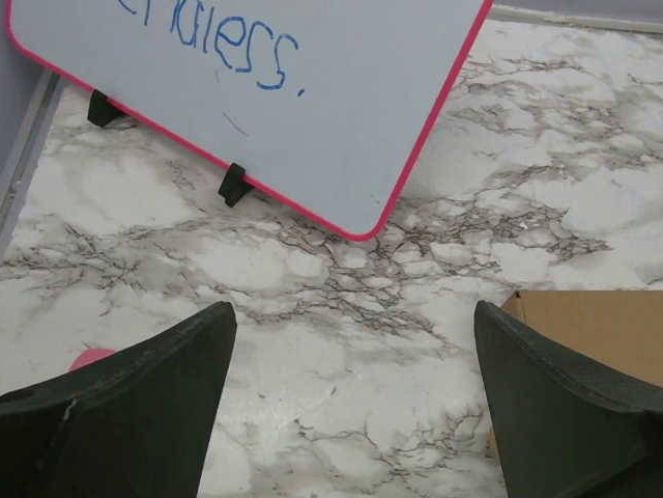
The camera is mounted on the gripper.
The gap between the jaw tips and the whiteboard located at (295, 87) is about 0.262 m.
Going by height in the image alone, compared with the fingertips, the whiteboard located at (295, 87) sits higher.
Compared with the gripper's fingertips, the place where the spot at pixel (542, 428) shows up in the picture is lower.
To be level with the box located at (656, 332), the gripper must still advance 0.094 m.
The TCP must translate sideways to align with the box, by 0.228 m to the right.
